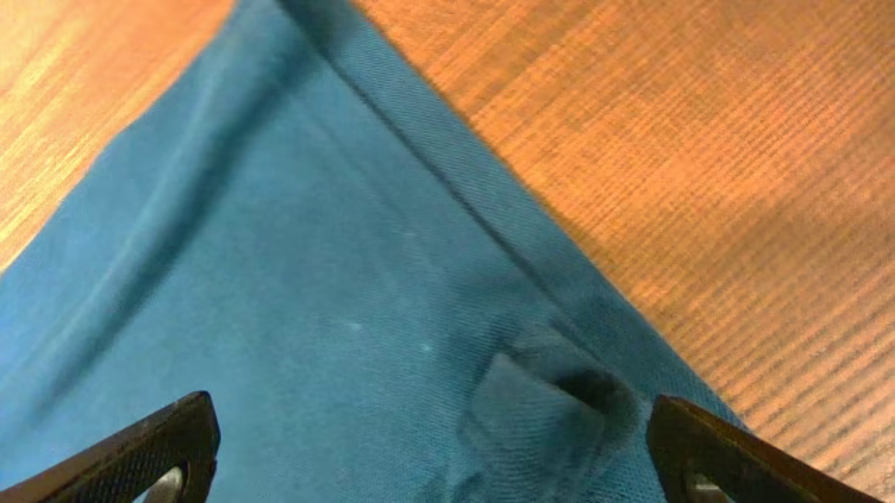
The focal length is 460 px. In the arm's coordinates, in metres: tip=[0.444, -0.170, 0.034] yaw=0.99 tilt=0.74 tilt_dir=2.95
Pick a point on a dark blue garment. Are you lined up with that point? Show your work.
Dark blue garment: pixel (299, 259)
Spot straight below the gripper: (489, 402)
Gap right in the picture: about -0.072 m
Gap up in the picture: about 0.047 m
Picture right, in the arm's axes = (cos(yaw), sin(yaw)) = (cos(0.99), sin(0.99)) = (0.549, 0.836)
Picture up, in the arm's axes = (-sin(yaw), cos(yaw)) = (-0.836, 0.549)
Move = gap right * picture right + gap up * picture up = -0.072 * (0.549, 0.836) + 0.047 * (-0.836, 0.549) = (-0.079, -0.034) m
New position = tip + move = (0.444, -0.170) + (-0.079, -0.034) = (0.365, -0.204) m
Distance to move = sqrt((-0.079)^2 + (-0.034)^2) = 0.086 m
Lined up (within 0.02 m)? 0.086 >= 0.02, so no
